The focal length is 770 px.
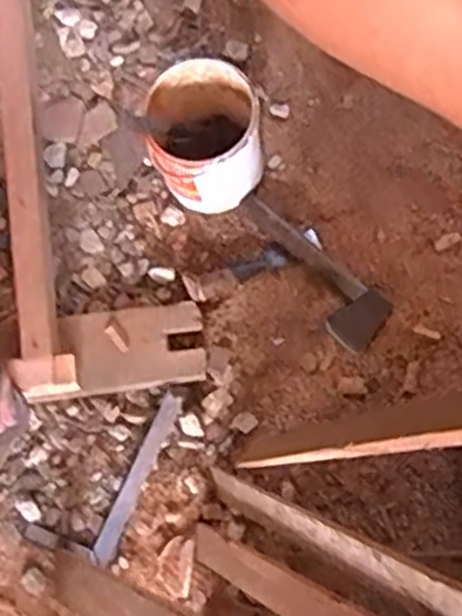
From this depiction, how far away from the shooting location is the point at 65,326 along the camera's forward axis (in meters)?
1.264

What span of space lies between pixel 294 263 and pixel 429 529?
0.474 meters

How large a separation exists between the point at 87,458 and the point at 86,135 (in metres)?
0.558

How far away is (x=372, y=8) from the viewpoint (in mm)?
387

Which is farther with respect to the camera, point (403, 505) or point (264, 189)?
point (264, 189)

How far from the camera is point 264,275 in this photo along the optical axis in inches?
51.63

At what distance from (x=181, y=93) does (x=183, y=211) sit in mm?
203

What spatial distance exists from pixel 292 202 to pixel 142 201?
26.0 cm

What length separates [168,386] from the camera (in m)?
1.281

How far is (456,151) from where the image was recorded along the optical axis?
131.4 cm

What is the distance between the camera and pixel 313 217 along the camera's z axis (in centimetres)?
133.5

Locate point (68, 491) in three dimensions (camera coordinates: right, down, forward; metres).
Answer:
(-0.261, 0.294, 1.236)

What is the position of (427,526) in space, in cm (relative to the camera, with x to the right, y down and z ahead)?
(30.0, 33.4, 118.7)

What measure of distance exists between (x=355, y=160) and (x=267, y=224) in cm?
18.6

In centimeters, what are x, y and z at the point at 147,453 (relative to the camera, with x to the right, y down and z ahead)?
(-13.6, 23.5, 124.5)

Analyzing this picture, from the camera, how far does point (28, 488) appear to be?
1.229 metres

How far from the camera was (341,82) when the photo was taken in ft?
4.411

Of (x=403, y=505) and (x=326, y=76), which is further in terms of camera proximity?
(x=326, y=76)

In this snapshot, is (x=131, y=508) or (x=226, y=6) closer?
(x=131, y=508)

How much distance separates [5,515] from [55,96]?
0.720 m

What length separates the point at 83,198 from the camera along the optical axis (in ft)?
4.401
